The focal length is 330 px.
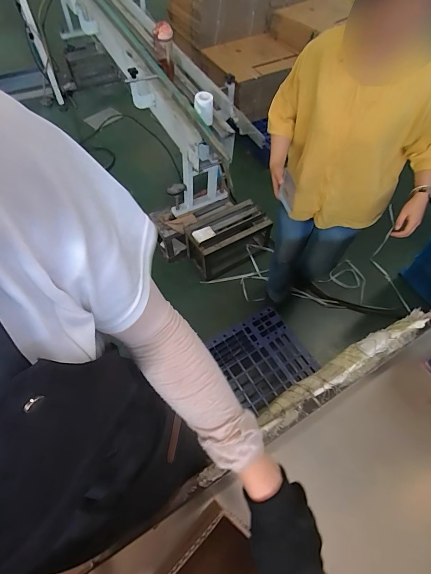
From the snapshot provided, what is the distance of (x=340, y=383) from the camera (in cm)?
68.7

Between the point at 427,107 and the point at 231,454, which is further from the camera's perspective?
the point at 427,107

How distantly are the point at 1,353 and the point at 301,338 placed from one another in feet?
5.70

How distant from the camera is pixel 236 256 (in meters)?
2.08

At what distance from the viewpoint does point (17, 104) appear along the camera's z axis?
0.17 meters

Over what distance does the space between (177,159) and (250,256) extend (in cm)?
109.3

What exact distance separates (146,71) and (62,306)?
5.876 ft

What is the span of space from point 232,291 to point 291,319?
38.0cm

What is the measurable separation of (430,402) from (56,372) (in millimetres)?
962

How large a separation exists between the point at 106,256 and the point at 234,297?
1694mm

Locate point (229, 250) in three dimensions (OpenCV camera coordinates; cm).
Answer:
(8.9, -23.1, 206.7)

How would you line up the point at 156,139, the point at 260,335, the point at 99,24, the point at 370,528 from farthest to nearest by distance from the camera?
the point at 156,139 > the point at 99,24 > the point at 260,335 > the point at 370,528

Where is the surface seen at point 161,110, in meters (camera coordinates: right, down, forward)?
(-0.264, -0.857, 1.578)

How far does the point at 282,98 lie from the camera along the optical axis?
1037 millimetres

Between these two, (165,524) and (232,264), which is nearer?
(165,524)

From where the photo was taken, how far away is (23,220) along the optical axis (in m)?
0.17

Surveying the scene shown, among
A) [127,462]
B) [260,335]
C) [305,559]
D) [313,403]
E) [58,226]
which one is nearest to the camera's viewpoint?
[58,226]

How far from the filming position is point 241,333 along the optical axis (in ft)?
5.33

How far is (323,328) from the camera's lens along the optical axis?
5.926ft

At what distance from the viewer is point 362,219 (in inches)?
46.26

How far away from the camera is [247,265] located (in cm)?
204.8

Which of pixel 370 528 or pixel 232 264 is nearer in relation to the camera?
pixel 370 528

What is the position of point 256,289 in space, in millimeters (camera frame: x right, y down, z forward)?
(246, 17, 1933)
